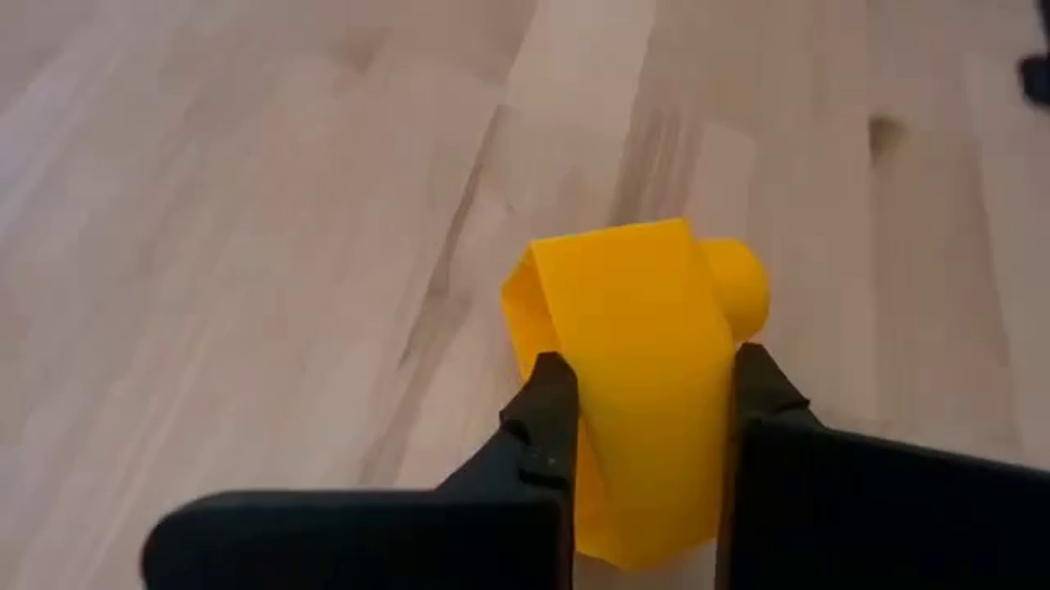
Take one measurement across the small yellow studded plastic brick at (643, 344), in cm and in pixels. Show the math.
Real size ~ 6.0 cm
Endpoints: (623, 226), (679, 553)
Apparent size = sqrt((679 - 623)**2 + (553 - 226)**2) = 332 px
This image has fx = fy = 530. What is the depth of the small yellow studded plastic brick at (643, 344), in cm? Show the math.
Distance = focal length * real size / apparent size = 530 * 6.0 / 332 = 9.6 cm
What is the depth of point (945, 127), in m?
0.22
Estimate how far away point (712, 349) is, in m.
0.10
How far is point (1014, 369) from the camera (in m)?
0.17
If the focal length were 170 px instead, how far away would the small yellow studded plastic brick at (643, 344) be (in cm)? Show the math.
Distance = focal length * real size / apparent size = 170 * 6.0 / 332 = 3.1 cm
